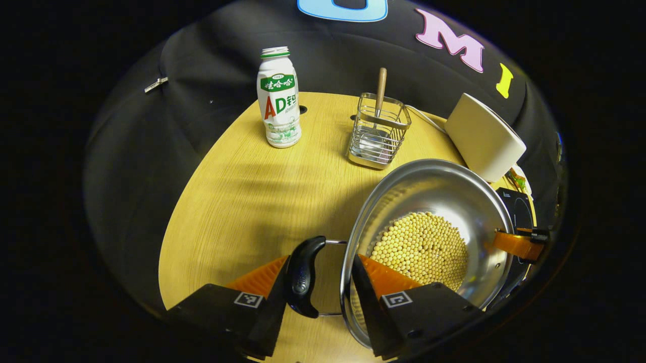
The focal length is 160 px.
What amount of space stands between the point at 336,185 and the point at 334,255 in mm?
110

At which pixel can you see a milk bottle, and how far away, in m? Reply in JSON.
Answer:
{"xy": [278, 98], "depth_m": 0.190}

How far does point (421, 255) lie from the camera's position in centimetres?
16.7

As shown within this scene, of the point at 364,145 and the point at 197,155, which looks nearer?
the point at 364,145

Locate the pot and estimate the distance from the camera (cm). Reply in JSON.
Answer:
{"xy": [429, 186], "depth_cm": 18.6}

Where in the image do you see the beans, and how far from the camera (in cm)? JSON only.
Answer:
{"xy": [424, 248], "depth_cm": 17.4}

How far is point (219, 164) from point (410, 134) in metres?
0.415

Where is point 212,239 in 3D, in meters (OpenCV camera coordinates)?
(-0.149, 0.081, 0.164)

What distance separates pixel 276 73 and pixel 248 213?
215 millimetres

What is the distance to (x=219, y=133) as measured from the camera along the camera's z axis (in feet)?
1.751

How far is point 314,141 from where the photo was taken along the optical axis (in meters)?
0.292

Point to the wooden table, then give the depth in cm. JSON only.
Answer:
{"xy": [243, 201], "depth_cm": 20.4}

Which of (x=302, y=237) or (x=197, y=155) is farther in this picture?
(x=197, y=155)

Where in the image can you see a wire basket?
(378, 134)

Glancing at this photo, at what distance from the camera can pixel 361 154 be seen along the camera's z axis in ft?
0.797

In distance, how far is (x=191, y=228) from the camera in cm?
16.6

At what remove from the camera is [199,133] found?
0.447m

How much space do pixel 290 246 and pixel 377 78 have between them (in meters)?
0.601

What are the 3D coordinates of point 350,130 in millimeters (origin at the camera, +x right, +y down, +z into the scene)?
(51, -131, 324)

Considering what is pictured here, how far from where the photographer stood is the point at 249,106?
51.6 centimetres

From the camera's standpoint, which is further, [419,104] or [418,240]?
[419,104]

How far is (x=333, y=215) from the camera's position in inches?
8.05
